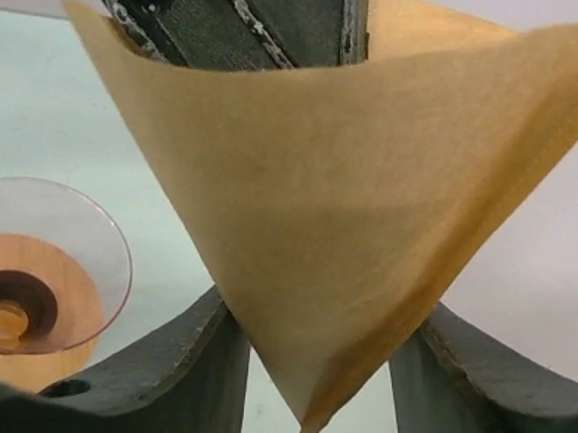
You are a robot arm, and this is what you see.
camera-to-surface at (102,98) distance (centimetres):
72.2
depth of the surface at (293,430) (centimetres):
60.6
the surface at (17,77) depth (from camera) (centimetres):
67.1
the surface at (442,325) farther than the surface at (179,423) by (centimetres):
2.6
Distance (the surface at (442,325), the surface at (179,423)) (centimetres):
4.9
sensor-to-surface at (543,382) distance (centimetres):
7.5
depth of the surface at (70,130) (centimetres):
66.9
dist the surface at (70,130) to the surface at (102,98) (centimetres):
7.4
